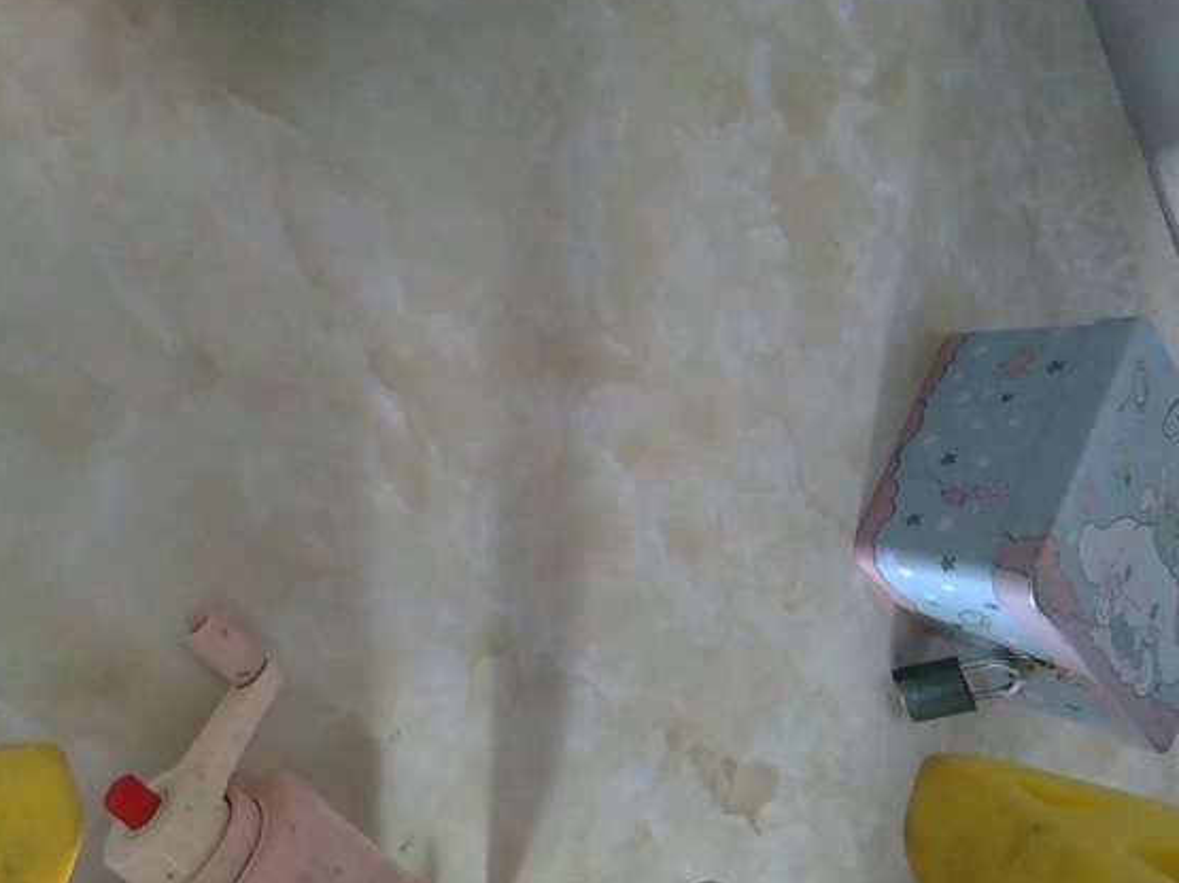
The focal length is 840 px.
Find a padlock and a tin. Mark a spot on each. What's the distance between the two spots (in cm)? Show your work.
Padlock: pixel (942, 686), depth ≈ 37.1 cm
Tin: pixel (1041, 512), depth ≈ 30.7 cm
Offset across the image ≈ 8.0 cm
Depth offset = 37.1 - 30.7 = 6.4 cm
Straight-line distance = √(offset across the image² + depth offset²) = √(8.0² + 6.4²) = 10.2 cm
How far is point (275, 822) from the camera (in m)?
0.194
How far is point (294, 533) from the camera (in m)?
0.230
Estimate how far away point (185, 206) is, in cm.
20.8
